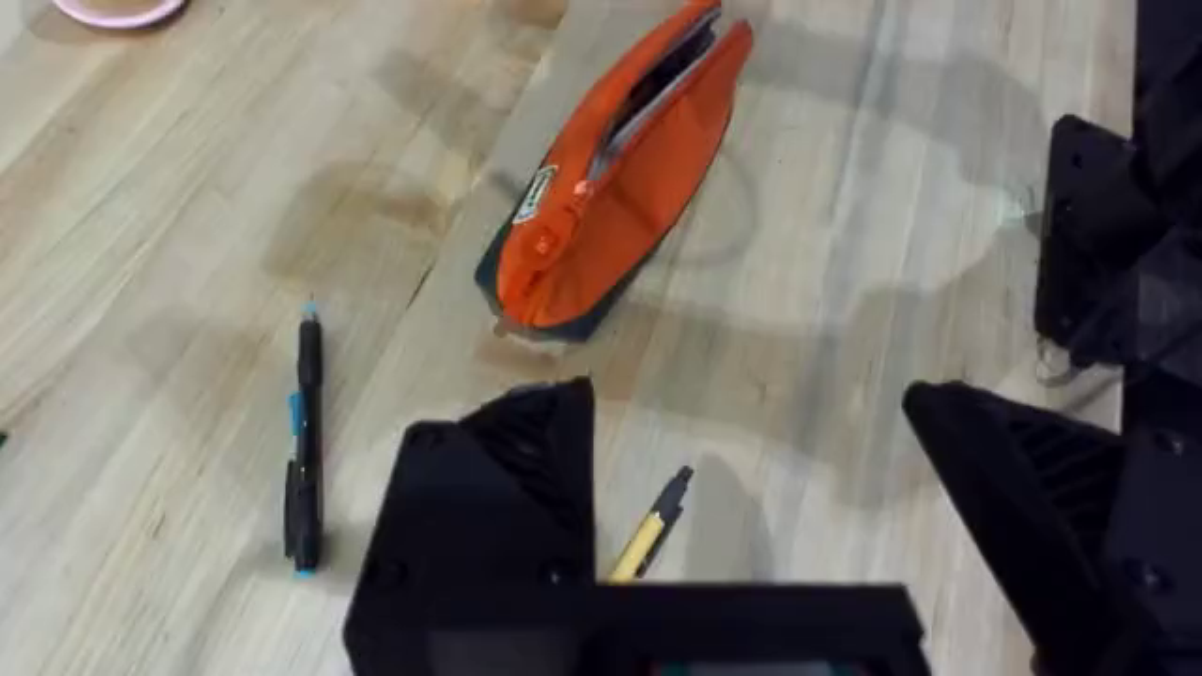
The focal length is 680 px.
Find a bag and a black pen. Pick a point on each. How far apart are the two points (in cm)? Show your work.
Bag: pixel (622, 171), depth ~ 34.3 cm
Black pen: pixel (305, 440), depth ~ 34.5 cm
Offset across the image ~ 20.9 cm
Depth offset = 34.5 - 34.3 = 0.2 cm
Distance = sqrt(offset across the image**2 + depth offset**2) = sqrt(20.9**2 + 0.2**2) = 20.9 cm
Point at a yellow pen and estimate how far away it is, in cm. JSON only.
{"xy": [648, 526], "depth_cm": 36.2}
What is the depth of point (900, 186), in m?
0.490
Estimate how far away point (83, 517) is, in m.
0.322
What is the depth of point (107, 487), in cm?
32.8
